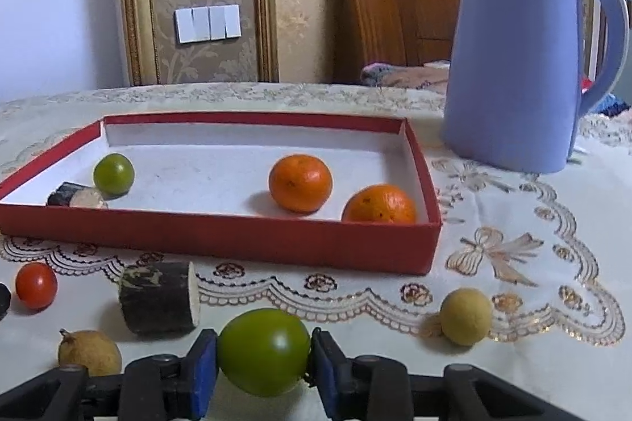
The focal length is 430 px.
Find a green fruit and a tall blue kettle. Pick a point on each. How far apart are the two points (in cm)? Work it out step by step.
Green fruit: pixel (263, 346), depth ≈ 13.1 cm
Tall blue kettle: pixel (515, 105), depth ≈ 34.1 cm
Gap in the image plane ≈ 28.8 cm
Depth gap = 34.1 - 13.1 = 21.0 cm
Distance = sqrt(gap in the image plane^2 + depth gap^2) = sqrt(28.8^2 + 21.0^2) = 35.6 cm
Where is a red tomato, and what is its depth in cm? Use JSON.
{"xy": [36, 279], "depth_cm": 21.6}
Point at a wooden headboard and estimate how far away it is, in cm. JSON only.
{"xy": [398, 10], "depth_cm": 119.3}
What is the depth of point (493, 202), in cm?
30.5
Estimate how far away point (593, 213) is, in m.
0.285
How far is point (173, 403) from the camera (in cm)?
9.3
